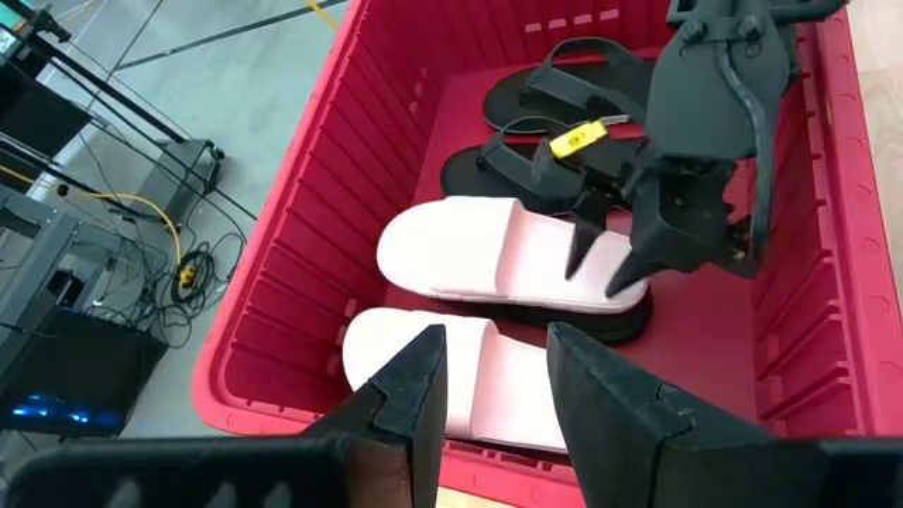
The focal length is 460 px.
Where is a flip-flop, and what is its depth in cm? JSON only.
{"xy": [569, 92], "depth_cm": 57.5}
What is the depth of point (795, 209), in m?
0.318
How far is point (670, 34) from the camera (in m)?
0.563
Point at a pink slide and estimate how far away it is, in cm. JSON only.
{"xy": [469, 249], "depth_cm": 43.3}
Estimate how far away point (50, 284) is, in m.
2.053
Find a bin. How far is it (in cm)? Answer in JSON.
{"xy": [779, 345], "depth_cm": 34.6}
